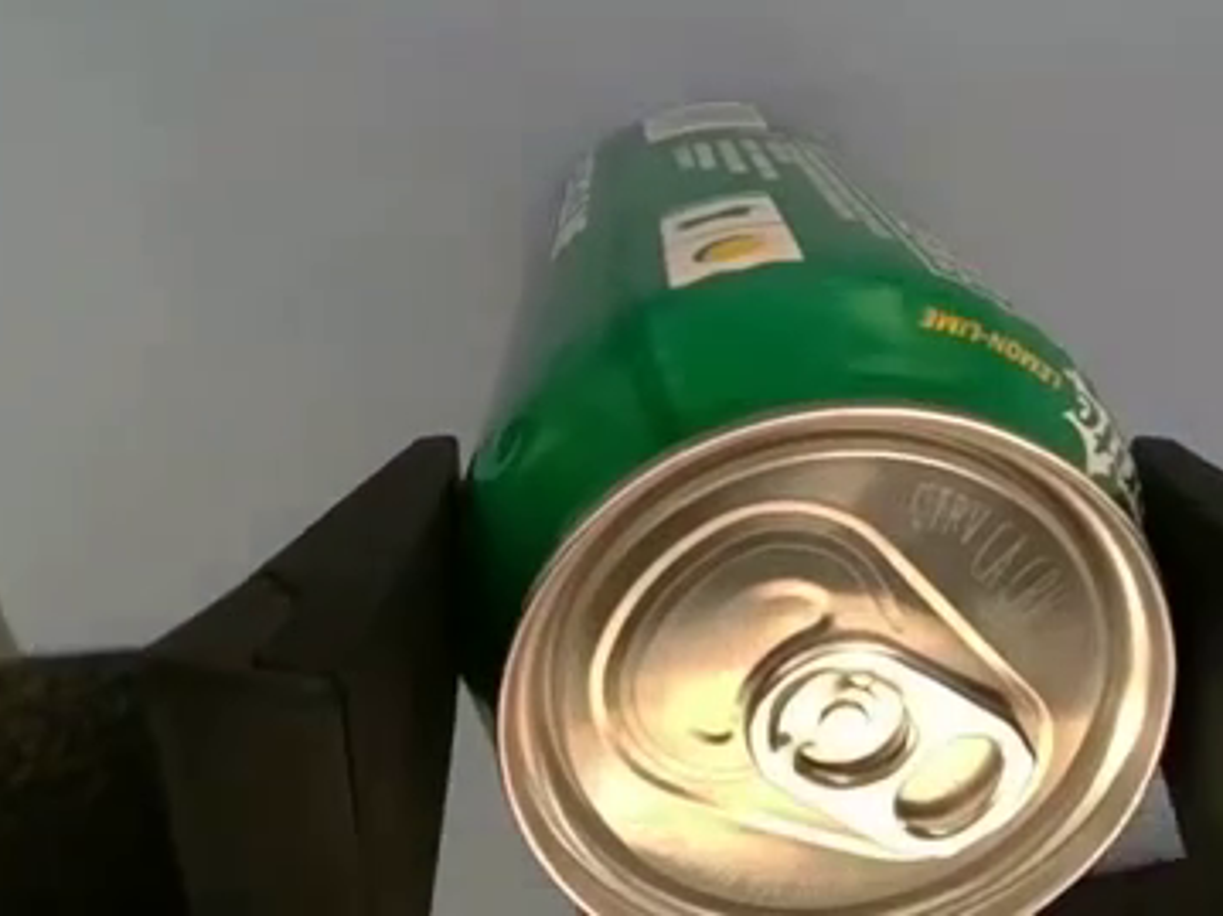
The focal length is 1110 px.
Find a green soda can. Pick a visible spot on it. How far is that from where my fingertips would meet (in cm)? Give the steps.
Where the fingertips would meet: pixel (804, 498), depth ≈ 10.9 cm
Green soda can: pixel (815, 621), depth ≈ 8.1 cm
Forward = object depth - fingertip depth = 8.1 - 10.9 = -2.8 cm
Right of the fingertips ≈ -0.2 cm
Down from the fingertips ≈ 0.4 cm
Distance = √(forward² + right² + down²) = √((-2.8)² + (-0.2)² + 0.4²) = 2.8 cm
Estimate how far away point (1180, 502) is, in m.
0.090
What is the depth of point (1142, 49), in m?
0.190
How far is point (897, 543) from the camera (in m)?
0.080
